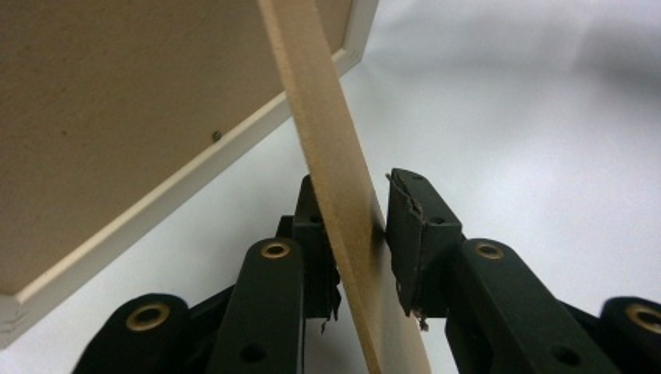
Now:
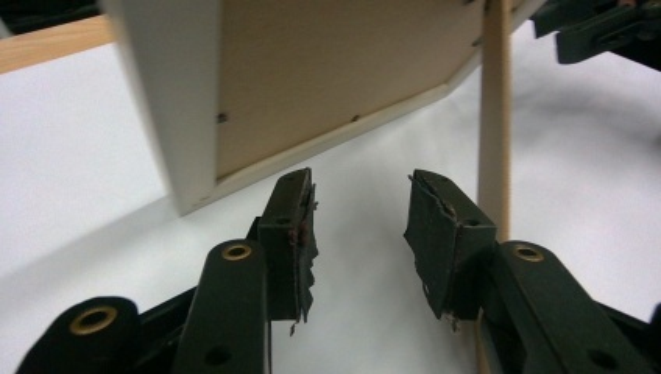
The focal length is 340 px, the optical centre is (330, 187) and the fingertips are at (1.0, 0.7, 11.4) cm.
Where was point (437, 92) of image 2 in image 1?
[338, 62]
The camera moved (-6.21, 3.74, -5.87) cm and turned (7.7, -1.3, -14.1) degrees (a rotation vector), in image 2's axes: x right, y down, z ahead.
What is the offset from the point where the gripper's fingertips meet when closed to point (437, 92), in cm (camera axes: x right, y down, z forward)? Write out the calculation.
Same point in image 1: (338, 62)
Lens distortion: small
Without the rotation = (338, 62) rotated by (-7.7, 1.3, 14.1) degrees = (369, 117)
Shift in x = 369 - 437 = -68 px
Pixels from centre = 369 - 330 = 39 px
Depth = (focal length × move right - pixels from centre × move ahead) / shift = (340 × (-6.21) - 39 × (-5.87)) / (-68) = (-2111.4 - (-228.93)) / (-68) = -1882.47 / (-68) = 27.7 cm
Right of the camera = (x - centre x) × depth / focal length = (437 - 330) × 27.7 / 340 = 8.7 cm
Down from the camera = (y - centre y) × depth / focal length = (92 - 187) × 27.7 / 340 = -7.7 cm
From the fingertips = (right, down, depth) - fingertips = (8.7, -7.7, 27.7) - (1.0, 0.7, 11.4) = (7.7, -8.4, 16.3) cm
Between the fingers? no
